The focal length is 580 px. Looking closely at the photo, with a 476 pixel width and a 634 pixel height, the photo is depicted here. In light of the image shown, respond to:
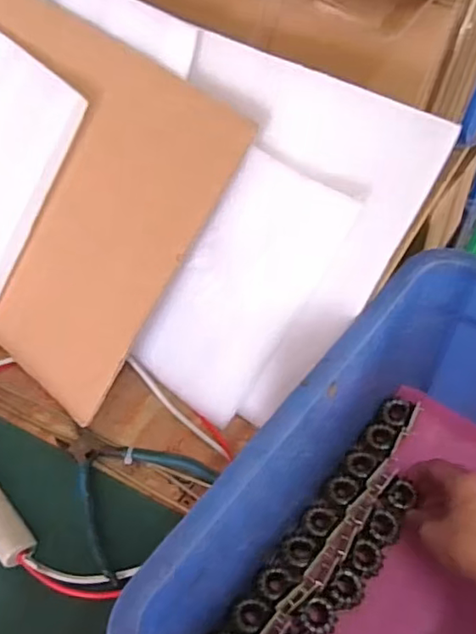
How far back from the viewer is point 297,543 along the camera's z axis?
494mm

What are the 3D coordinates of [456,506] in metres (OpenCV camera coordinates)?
(0.172, 0.152, 0.456)

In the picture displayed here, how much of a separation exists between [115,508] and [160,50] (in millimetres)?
366

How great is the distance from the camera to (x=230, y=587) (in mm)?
440

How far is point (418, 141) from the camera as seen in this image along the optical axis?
0.42 m

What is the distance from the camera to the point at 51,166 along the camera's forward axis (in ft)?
1.69

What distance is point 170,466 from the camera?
0.48 m

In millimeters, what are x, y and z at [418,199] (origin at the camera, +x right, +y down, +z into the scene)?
(125, -79, 430)

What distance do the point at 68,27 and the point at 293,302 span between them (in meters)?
0.31

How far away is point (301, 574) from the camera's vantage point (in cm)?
47.2

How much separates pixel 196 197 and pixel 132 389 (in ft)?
0.63

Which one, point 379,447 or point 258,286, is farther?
point 379,447

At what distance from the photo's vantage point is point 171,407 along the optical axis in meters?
0.53

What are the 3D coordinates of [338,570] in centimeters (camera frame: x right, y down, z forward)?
(8.5, 21.7, 47.6)

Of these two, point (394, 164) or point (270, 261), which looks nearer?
point (394, 164)

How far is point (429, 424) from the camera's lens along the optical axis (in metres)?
0.60

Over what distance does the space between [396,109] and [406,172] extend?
4.2 cm

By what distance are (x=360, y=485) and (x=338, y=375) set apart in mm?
168

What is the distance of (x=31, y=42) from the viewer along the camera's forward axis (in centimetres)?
54.5

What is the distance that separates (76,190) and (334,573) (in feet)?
1.29

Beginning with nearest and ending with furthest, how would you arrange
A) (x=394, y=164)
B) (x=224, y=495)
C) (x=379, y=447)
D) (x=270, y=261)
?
(x=224, y=495)
(x=394, y=164)
(x=270, y=261)
(x=379, y=447)

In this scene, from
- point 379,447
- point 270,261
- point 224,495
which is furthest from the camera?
point 379,447

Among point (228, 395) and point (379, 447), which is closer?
point (228, 395)
